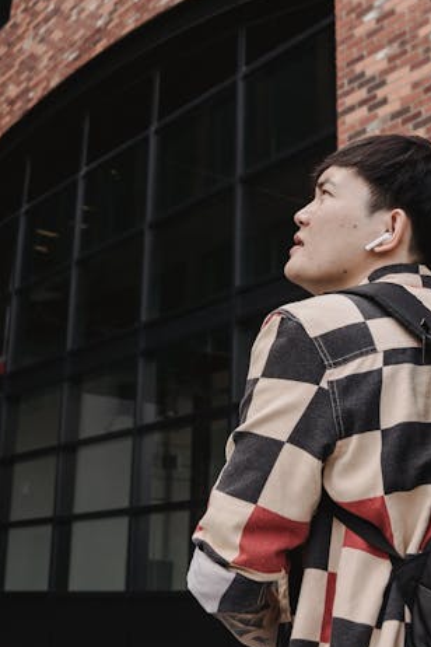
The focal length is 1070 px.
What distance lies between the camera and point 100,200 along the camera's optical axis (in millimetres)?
10482

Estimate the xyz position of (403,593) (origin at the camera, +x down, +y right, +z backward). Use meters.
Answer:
(0.34, 0.24, -1.40)

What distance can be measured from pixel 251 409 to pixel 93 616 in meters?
8.41

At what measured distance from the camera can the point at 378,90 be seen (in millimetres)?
6725

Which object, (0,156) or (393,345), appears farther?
(0,156)

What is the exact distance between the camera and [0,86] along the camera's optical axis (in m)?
12.2

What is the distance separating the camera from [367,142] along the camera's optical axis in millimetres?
1781

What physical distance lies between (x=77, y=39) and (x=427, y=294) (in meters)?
9.56

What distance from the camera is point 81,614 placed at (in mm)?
9661

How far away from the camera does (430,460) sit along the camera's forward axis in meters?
1.42

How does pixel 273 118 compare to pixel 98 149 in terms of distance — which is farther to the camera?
pixel 98 149

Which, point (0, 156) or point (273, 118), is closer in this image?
point (273, 118)

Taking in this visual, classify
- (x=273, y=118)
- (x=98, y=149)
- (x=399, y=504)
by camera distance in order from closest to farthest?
(x=399, y=504), (x=273, y=118), (x=98, y=149)

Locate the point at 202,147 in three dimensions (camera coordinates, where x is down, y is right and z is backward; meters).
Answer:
(-1.51, -0.12, -9.07)

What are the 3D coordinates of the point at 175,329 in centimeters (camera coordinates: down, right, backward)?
(4, -32, -883)

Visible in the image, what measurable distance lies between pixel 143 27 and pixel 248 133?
6.07ft

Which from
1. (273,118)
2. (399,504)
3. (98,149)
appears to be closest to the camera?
(399,504)

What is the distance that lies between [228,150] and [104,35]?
231 cm

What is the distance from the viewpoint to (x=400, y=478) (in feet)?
4.64

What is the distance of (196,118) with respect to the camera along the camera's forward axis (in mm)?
9231

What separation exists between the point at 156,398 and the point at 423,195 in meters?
7.39

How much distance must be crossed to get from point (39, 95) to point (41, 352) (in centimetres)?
268

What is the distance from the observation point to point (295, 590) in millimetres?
1578
